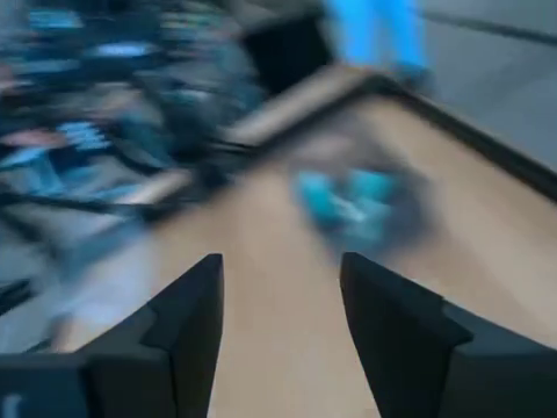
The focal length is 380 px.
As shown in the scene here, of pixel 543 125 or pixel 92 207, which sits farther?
pixel 543 125

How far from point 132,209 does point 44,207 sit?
0.518 feet

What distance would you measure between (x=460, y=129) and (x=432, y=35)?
2.31 meters

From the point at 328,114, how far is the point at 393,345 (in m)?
0.67

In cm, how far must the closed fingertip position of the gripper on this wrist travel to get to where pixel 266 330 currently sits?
36.2

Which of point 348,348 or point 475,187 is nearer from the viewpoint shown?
point 348,348

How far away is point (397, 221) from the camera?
0.45 m

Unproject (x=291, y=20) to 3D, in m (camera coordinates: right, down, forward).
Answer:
(0.079, -1.165, 2.303)

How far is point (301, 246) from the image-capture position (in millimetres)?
517

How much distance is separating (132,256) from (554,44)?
7.100ft

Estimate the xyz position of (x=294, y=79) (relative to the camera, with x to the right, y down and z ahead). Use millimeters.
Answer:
(102, -880, 2549)

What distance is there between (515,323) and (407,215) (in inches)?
6.18

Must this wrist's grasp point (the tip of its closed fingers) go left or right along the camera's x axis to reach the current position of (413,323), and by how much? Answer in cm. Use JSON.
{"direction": "right", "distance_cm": 2.2}

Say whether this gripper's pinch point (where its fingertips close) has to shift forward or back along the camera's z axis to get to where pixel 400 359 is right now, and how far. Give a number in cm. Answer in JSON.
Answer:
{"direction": "back", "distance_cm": 3.6}

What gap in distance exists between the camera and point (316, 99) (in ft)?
2.49

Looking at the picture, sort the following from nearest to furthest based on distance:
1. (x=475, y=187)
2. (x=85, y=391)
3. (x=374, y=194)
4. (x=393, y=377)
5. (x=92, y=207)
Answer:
1. (x=85, y=391)
2. (x=393, y=377)
3. (x=475, y=187)
4. (x=374, y=194)
5. (x=92, y=207)

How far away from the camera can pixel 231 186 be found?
0.71 metres

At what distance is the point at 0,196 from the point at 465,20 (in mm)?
2694

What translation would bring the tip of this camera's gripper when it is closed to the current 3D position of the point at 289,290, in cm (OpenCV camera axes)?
(1.0, 8.5, 36.4)

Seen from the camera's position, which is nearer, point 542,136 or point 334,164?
point 334,164

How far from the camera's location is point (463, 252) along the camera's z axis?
40.7 cm

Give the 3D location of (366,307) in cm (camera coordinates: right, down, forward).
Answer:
(2.0, 2.3, 8.8)

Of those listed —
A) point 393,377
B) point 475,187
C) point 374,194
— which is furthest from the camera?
point 374,194

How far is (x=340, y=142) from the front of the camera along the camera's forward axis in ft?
1.84

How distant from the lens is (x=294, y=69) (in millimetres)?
2500

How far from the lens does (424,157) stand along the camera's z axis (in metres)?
0.53

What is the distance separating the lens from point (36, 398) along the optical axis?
3.3 cm
